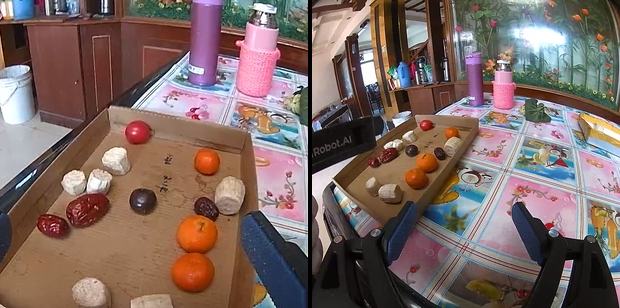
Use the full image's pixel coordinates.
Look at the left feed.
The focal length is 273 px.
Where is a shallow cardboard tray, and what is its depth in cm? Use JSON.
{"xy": [235, 282], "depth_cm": 19.1}
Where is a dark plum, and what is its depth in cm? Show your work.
Location: (142, 201)
Endpoints: (128, 201), (156, 201)
Span in pixels = 156 - 128 = 28 px
True span: about 2.8 cm
Distance from the camera = focal length * true span / span in pixels = 273 * 2.8 / 28 = 27.3 cm
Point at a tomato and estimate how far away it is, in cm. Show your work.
Location: (138, 132)
Endpoints: (124, 132), (152, 132)
Span in pixels = 152 - 124 = 28 px
True span: about 3.7 cm
Distance from the camera = focal length * true span / span in pixels = 273 * 3.7 / 28 = 36.1 cm
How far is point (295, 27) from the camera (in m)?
1.133
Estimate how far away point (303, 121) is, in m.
0.423
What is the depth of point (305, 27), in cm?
111.0
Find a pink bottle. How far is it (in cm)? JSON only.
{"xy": [259, 56], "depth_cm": 46.7}
